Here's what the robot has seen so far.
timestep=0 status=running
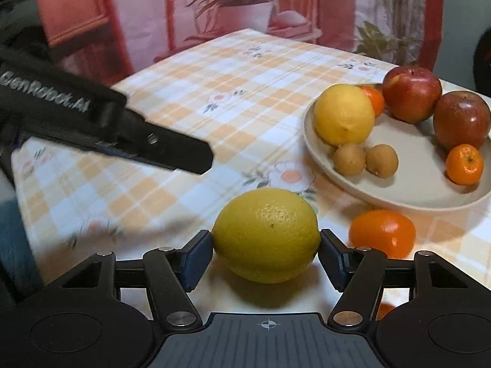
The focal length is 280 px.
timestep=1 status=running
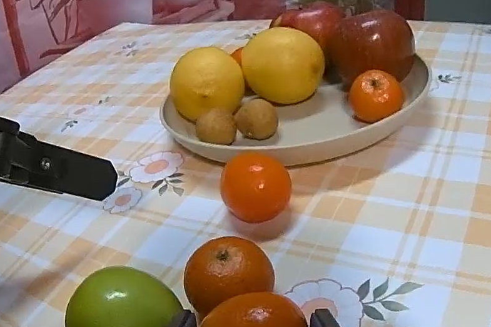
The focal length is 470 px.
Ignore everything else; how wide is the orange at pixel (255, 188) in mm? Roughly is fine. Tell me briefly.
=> Maybe 37 millimetres.
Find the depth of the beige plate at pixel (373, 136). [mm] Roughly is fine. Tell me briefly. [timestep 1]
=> It's 259 millimetres away.
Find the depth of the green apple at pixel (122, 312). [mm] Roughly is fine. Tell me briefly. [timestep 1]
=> 163 millimetres from the camera.
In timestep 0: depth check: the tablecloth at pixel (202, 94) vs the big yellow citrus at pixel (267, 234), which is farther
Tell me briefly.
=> Probably the tablecloth.
